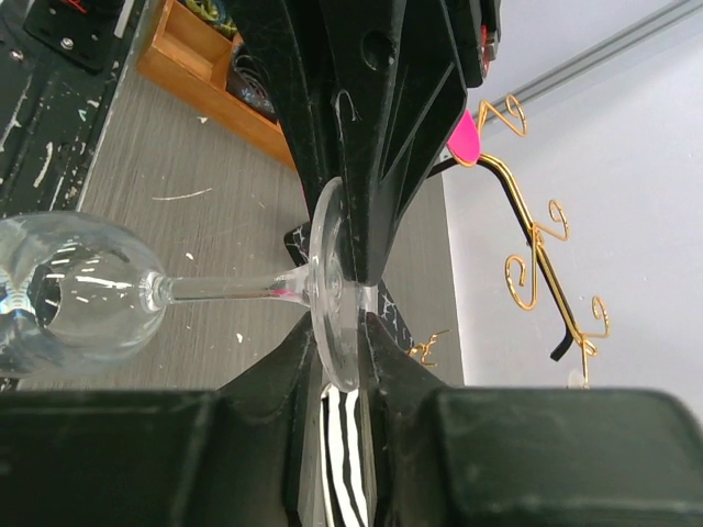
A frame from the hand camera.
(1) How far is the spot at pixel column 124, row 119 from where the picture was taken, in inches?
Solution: 18.3 in.
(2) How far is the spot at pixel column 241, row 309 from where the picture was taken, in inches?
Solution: 19.8 in.
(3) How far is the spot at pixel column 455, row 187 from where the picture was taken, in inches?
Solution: 40.7 in.
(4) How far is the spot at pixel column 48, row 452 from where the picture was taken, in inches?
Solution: 1.2 in.
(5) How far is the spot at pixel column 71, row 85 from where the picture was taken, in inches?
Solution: 16.9 in.
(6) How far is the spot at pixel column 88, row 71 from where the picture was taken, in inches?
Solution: 17.5 in.
